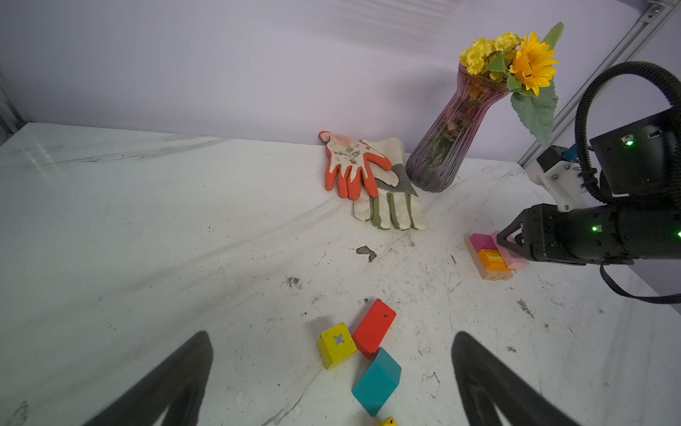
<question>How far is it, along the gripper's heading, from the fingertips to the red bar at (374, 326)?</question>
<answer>Roughly 134mm.</answer>
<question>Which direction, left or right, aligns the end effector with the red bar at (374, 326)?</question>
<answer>Right.</answer>
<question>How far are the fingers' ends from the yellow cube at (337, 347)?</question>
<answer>Roughly 171mm.</answer>
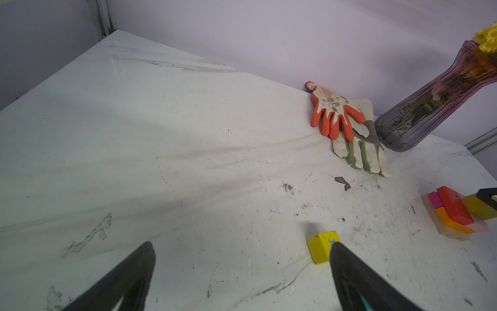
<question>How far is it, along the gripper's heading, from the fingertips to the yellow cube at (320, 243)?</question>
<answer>Roughly 84mm.</answer>
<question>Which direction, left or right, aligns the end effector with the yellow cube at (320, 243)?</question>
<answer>Right.</answer>
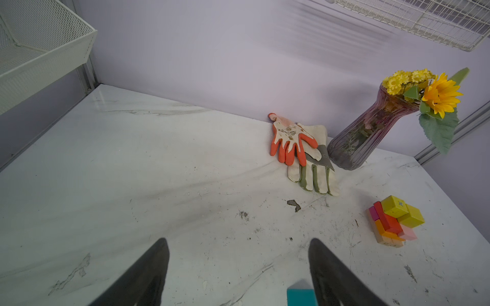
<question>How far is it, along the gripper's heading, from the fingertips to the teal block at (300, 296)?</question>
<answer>Roughly 78mm.</answer>
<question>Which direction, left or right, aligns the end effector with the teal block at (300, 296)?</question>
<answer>Right.</answer>
